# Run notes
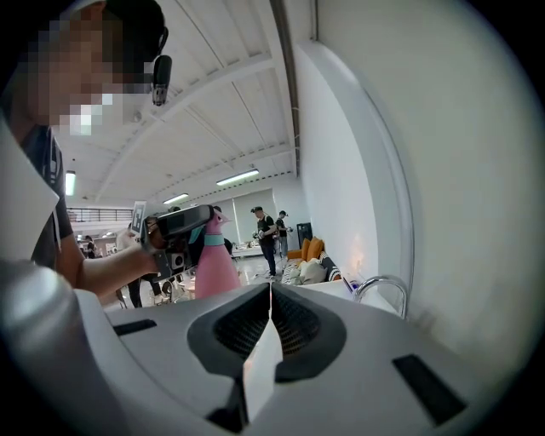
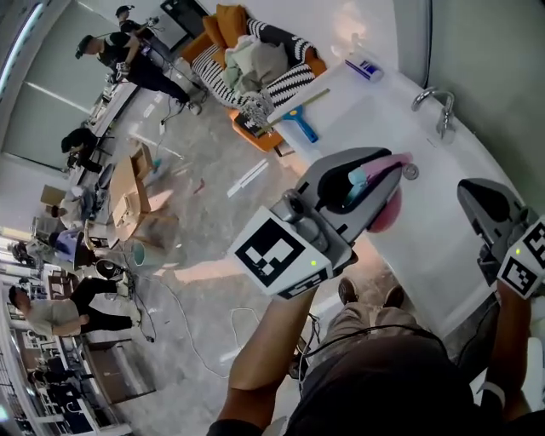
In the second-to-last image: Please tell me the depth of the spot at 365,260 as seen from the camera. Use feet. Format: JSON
{"estimate_ft": 1.8}

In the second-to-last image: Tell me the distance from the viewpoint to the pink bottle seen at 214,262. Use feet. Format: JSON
{"estimate_ft": 0.6}

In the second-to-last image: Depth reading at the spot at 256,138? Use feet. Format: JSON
{"estimate_ft": 7.1}

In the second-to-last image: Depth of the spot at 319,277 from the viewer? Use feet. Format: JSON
{"estimate_ft": 3.9}

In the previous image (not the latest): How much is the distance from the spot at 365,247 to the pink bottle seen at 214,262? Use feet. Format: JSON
{"estimate_ft": 2.2}

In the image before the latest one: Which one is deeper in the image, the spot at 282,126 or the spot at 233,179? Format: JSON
{"estimate": "spot at 233,179"}

